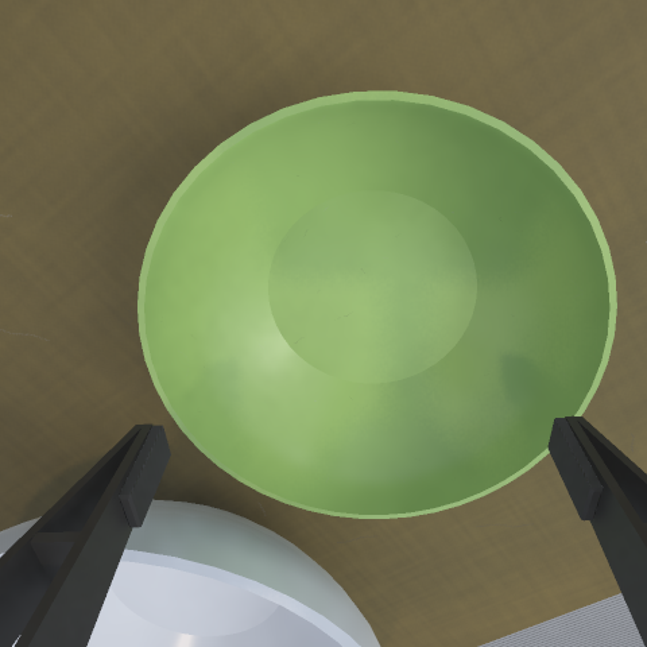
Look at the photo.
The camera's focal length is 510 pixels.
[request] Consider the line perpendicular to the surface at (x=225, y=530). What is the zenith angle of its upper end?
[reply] 62°
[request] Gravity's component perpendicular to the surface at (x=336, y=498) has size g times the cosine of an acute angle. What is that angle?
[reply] 79°
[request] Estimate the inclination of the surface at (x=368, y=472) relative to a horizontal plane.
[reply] 60°
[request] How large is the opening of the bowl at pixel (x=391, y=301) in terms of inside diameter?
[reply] 116 mm
